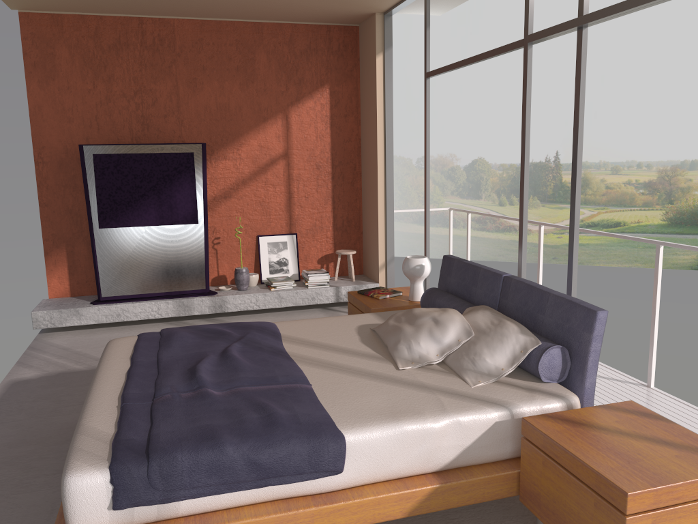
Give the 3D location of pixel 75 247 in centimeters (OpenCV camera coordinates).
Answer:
(-289, -15, 639)

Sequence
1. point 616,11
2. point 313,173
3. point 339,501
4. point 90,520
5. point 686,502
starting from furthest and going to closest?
point 313,173 → point 616,11 → point 339,501 → point 90,520 → point 686,502

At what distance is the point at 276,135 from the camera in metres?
6.80

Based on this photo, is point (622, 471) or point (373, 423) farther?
point (373, 423)

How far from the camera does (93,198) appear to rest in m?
5.97

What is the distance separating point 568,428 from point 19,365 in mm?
4541

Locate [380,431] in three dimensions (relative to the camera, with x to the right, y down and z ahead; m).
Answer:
(0.13, 0.70, 2.51)

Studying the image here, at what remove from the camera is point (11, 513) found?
116 inches

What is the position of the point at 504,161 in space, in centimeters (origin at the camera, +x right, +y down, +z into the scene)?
(576, -373, 2244)

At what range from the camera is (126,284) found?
241 inches

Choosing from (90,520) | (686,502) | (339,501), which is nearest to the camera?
(686,502)

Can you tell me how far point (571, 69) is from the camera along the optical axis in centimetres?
2105

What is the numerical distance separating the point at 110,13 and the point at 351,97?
2656 mm

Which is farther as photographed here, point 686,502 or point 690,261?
point 690,261

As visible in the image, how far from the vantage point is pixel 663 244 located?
12.9ft

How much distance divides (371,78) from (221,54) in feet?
5.34

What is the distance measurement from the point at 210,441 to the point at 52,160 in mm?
4920

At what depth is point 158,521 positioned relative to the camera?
2.32 metres

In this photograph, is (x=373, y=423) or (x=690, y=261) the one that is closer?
(x=373, y=423)

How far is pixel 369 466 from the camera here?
2501 mm

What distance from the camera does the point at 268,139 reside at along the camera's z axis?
678 centimetres

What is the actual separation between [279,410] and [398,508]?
25.1 inches

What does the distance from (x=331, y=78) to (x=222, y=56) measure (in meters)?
1.23
